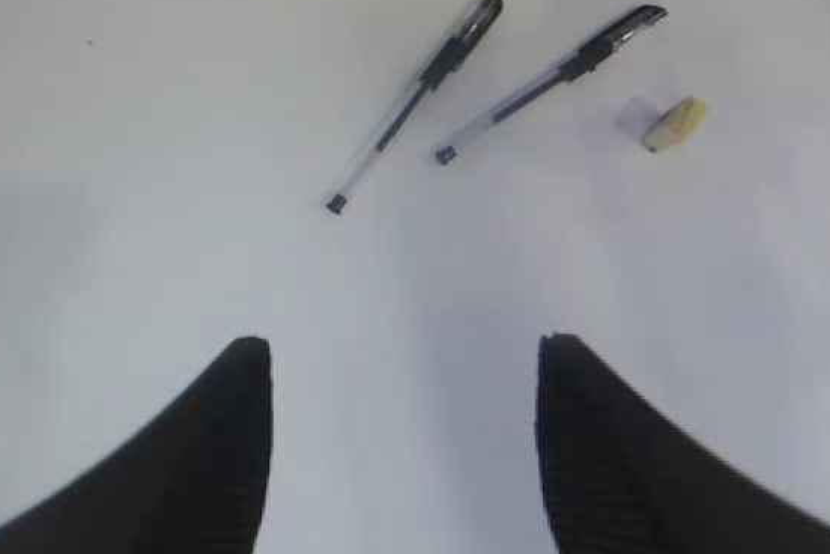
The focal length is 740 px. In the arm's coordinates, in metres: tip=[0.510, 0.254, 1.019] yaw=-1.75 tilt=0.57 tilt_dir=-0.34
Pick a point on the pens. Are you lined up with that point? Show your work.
Pens: pixel (414, 97)
Where the gripper would land: (349, 355)
Error right in the picture ≈ 0.031 m
Error up in the picture ≈ 0.133 m
Picture right, in the arm's axes = (cos(yaw), sin(yaw)) = (cos(-1.75), sin(-1.75)) = (-0.178, -0.984)
Picture up, in the arm's axes = (-sin(yaw), cos(yaw)) = (0.984, -0.178)
Move = error right × picture right + error up × picture up = 0.031 × (-0.178, -0.984) + 0.133 × (0.984, -0.178) = (0.125, -0.054) m
Goal = tip + move = (0.510, 0.254) + (0.125, -0.054) = (0.635, 0.200) m
Length of the move = √(0.125² + (-0.054)²) = 0.136 m
Lined up (within 0.02 m)? 0.136 ≥ 0.02, so no
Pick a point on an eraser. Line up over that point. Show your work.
Eraser: pixel (675, 122)
Where the gripper would land: (349, 355)
Error right in the picture ≈ 0.159 m
Error up in the picture ≈ 0.115 m
Picture right, in the arm's axes = (cos(yaw), sin(yaw)) = (cos(-1.75), sin(-1.75)) = (-0.178, -0.984)
Picture up, in the arm's axes = (-sin(yaw), cos(yaw)) = (0.984, -0.178)
Move = error right × picture right + error up × picture up = 0.159 × (-0.178, -0.984) + 0.115 × (0.984, -0.178) = (0.085, -0.177) m
Goal = tip + move = (0.510, 0.254) + (0.085, -0.177) = (0.595, 0.077) m
Length of the move = √(0.085² + (-0.177)²) = 0.196 m
Lined up before moving (within 0.02 m)? 0.196 ≥ 0.02, so no
